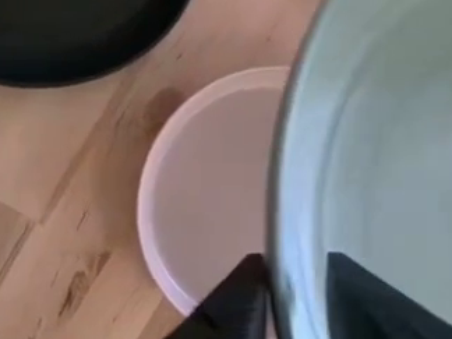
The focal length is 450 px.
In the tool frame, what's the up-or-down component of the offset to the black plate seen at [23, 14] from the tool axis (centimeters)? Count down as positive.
-6.2

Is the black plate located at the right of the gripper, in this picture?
no

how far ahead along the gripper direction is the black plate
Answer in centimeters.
17.8

